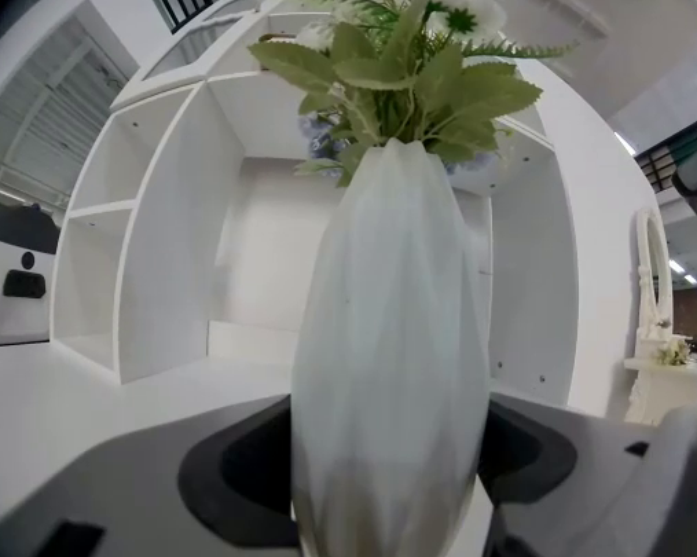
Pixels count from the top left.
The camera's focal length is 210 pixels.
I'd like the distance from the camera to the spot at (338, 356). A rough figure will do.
74 millimeters

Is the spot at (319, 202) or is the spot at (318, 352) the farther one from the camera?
the spot at (319, 202)

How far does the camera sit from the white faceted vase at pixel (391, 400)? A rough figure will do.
65 millimeters

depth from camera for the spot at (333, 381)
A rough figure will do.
72 millimeters

